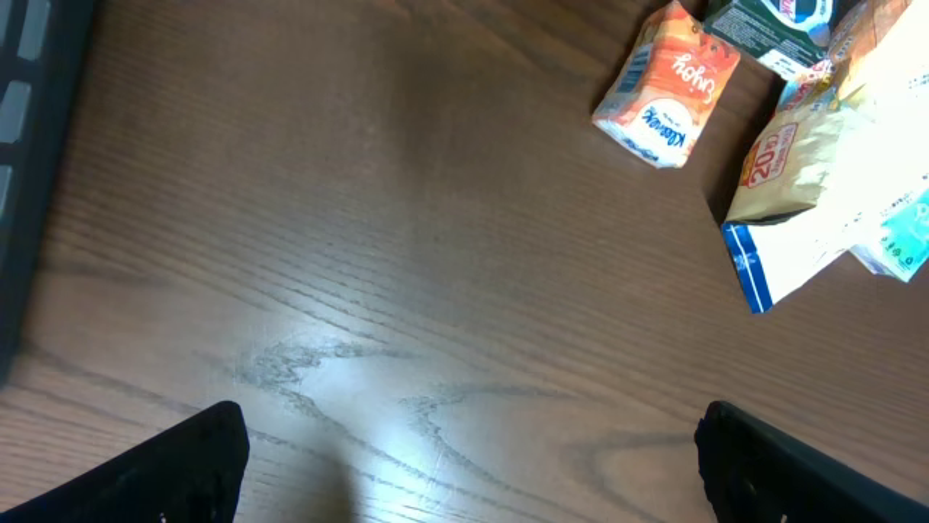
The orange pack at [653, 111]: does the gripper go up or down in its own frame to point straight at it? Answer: Up.
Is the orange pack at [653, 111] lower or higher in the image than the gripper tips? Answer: Higher.
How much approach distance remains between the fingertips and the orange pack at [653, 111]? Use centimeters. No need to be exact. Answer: 19 centimeters.
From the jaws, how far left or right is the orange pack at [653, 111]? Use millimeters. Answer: 98 millimeters right.
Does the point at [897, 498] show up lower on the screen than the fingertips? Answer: Yes.
